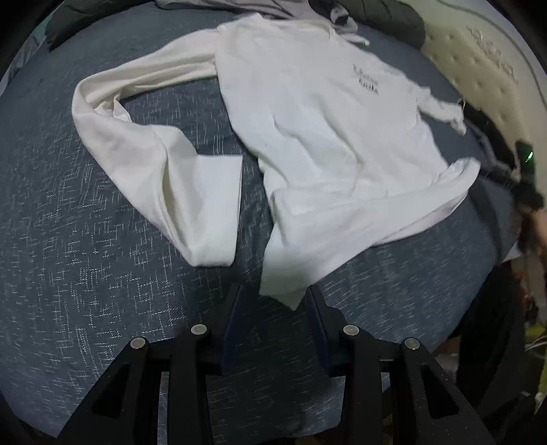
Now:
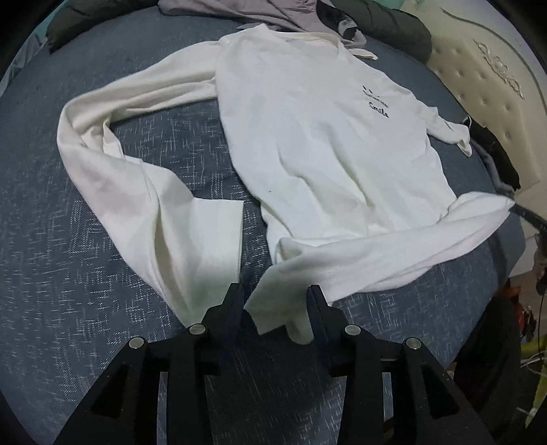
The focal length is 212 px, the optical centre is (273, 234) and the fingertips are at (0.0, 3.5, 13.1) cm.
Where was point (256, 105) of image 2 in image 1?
[253, 81]
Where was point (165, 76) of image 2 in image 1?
[170, 58]
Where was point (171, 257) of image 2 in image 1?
[175, 200]
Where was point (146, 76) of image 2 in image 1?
[152, 59]
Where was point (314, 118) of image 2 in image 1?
[306, 91]
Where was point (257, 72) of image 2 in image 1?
[253, 54]
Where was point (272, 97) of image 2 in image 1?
[268, 75]
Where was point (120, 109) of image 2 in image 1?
[129, 85]
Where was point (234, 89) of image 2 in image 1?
[232, 68]
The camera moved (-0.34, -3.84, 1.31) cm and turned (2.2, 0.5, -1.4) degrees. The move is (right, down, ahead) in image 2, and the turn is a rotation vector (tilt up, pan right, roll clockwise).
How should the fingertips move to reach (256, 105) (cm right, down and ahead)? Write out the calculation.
Same point in image 1: (253, 81)
Lens distortion: too large to triangulate
Depth: about 19.8 cm
Right of the camera: about -1.9 cm
Down from the camera: about -13.8 cm
Offset = (right, down, depth) - fingertips = (-1.9, -13.8, 19.8) - (0.0, 3.5, 13.1) = (-1.9, -17.3, 6.7) cm
Is that point where the fingertips would close? no
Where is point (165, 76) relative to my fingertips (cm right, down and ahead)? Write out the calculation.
Same point in image 1: (170, 58)
Lens distortion: too large to triangulate
Depth: about 16.9 cm
Right of the camera: about -12.4 cm
Down from the camera: about -18.2 cm
Offset = (right, down, depth) - fingertips = (-12.4, -18.2, 16.9) - (0.0, 3.5, 13.1) = (-12.4, -21.7, 3.8) cm
Is that point where the fingertips would close? no
